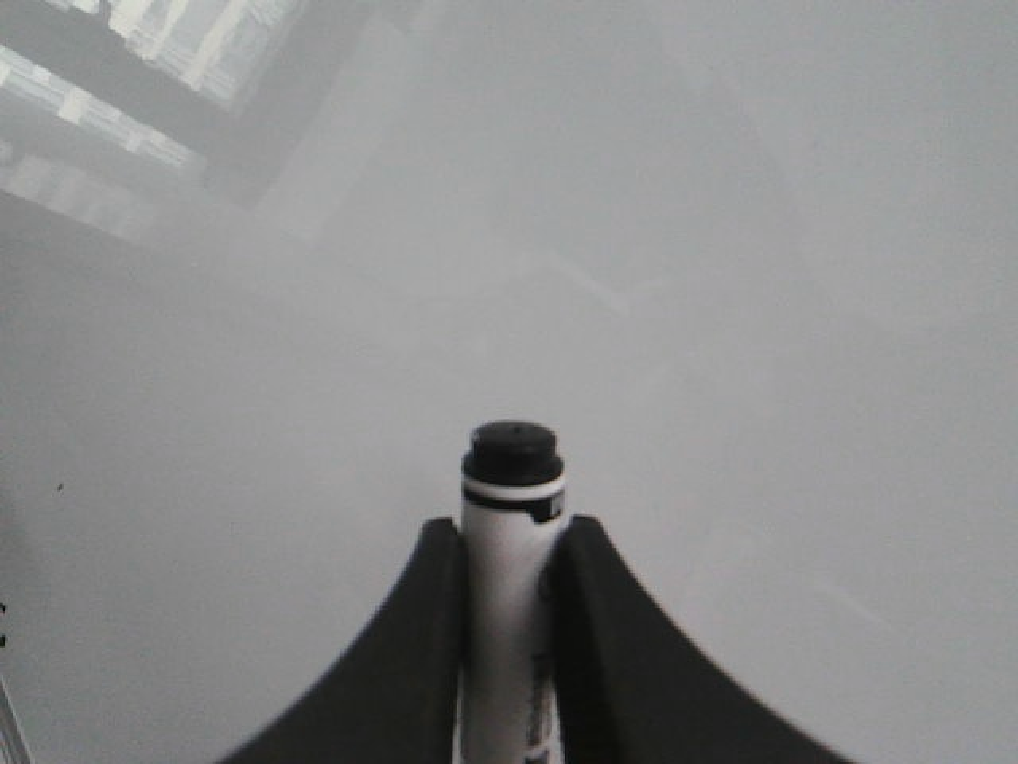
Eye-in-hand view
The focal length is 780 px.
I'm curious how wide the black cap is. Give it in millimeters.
13 millimeters, roughly.
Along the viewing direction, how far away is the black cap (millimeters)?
110 millimeters or so.
